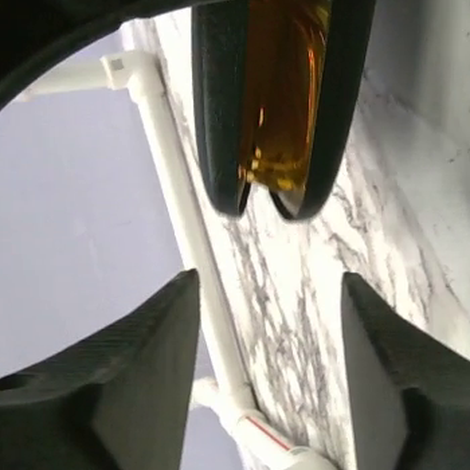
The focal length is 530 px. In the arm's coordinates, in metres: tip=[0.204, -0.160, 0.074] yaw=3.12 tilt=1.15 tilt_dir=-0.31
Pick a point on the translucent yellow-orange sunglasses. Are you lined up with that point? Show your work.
Translucent yellow-orange sunglasses: at (279, 91)
Where the gripper would land if lowered straight down: (451, 228)
Error right in the picture ≈ -0.029 m
Error up in the picture ≈ 0.044 m
Picture right, in the arm's axes = (cos(yaw), sin(yaw)) = (cos(3.12), sin(3.12)) = (-1.000, 0.022)
Picture up, in the arm's axes = (-sin(yaw), cos(yaw)) = (-0.022, -1.000)
Move = error right · picture right + error up · picture up = -0.029 · (-1.000, 0.022) + 0.044 · (-0.022, -1.000) = (0.028, -0.045) m
Target = tip + move = (0.204, -0.160) + (0.028, -0.045) = (0.232, -0.205) m
Distance to move = √(0.028² + (-0.045)²) = 0.053 m
Lined up (within 0.02 m)? 0.053 ≥ 0.02, so no
